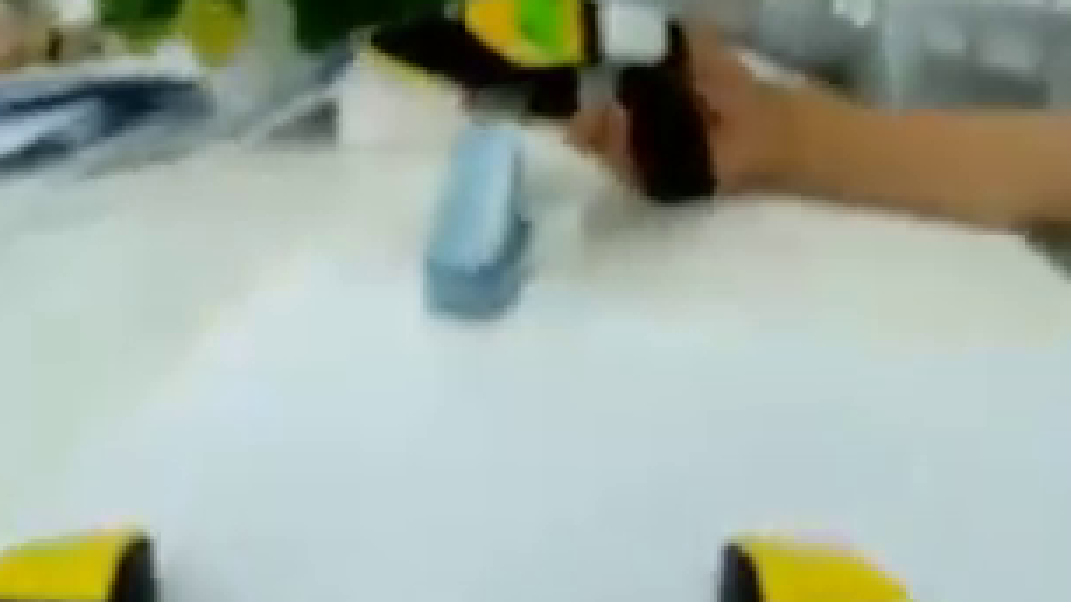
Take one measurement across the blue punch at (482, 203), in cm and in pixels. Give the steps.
True size ≈ 6.7 cm
Opposite edges: (465, 320), (496, 119)
Size in the image = √((496 − 465)² + (320 − 119)²) = 203 px
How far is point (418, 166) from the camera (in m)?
0.433
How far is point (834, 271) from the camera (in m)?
0.271
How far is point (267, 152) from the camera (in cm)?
46.1
